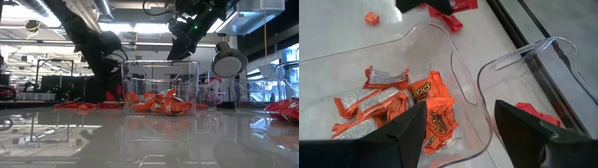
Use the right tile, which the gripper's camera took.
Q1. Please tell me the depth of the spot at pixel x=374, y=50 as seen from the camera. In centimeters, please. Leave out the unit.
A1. 29.1

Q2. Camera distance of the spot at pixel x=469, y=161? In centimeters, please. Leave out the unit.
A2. 23.6

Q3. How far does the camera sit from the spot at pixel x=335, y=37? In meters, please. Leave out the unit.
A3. 0.290

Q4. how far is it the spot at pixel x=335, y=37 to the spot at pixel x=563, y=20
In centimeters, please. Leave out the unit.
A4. 218.4

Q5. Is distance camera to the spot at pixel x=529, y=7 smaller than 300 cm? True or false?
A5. True

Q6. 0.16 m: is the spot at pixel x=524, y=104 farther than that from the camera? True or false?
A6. True

